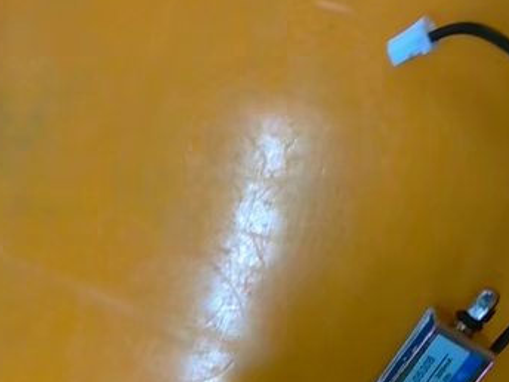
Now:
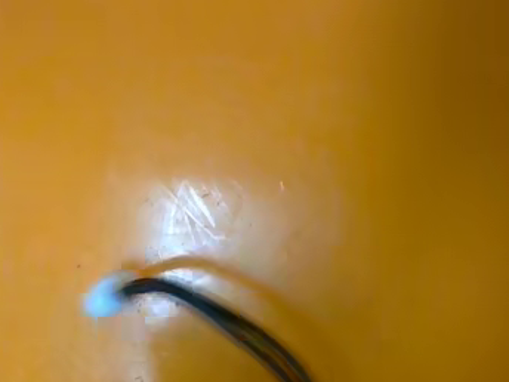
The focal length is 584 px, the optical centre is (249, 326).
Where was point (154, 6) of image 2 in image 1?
out of view
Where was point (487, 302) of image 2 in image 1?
out of view
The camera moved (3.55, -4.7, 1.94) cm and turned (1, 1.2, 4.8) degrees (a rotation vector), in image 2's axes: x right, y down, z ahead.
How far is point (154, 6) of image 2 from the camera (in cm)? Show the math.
Match in image 1: out of view, so can't triangulate
Depth ~ 8.2 cm
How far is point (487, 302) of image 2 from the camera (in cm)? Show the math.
Match in image 1: out of view, so can't triangulate
Depth ~ 8.2 cm
